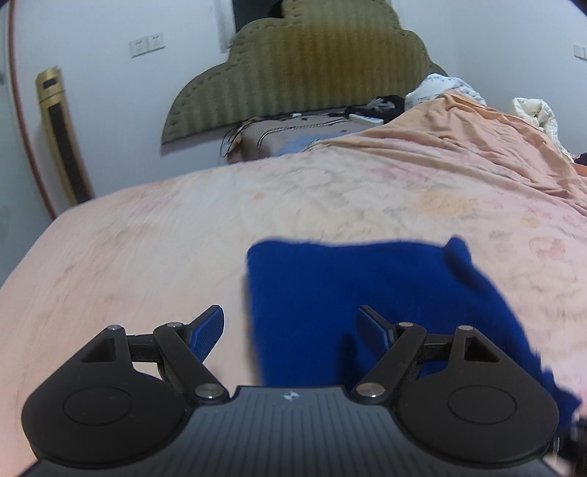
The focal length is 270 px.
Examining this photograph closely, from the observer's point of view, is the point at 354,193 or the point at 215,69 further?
the point at 215,69

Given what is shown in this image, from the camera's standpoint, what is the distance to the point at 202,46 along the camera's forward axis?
1.045 meters

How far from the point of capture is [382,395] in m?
0.057

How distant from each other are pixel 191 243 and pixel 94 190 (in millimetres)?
1221

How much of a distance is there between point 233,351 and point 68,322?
0.179 meters

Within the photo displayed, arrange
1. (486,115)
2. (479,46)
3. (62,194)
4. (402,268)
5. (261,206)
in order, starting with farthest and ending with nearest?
(479,46) → (62,194) → (486,115) → (261,206) → (402,268)

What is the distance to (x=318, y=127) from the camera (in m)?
0.994

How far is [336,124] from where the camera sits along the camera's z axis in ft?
3.387

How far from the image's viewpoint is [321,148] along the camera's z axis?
58.3cm

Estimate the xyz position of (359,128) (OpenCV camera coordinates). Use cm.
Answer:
(25.4, -44.3, 96.1)

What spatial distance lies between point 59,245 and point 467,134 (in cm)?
86.6

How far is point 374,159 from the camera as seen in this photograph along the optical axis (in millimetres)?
471

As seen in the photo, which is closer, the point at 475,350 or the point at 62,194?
the point at 475,350

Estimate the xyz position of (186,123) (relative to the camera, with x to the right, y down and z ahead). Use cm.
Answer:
(-52.0, -58.7, 117.1)

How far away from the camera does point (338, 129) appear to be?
94.3 cm

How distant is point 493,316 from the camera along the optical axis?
0.495 ft

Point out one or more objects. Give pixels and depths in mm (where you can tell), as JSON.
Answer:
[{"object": "rumpled orange blanket", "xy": [477, 147], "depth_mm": 475}, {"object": "small dark blue garment", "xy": [352, 294]}, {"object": "pink bed sheet", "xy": [147, 250], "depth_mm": 291}, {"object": "green padded headboard", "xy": [308, 70], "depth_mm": 1271}]

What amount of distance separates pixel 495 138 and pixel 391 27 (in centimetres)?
136.7
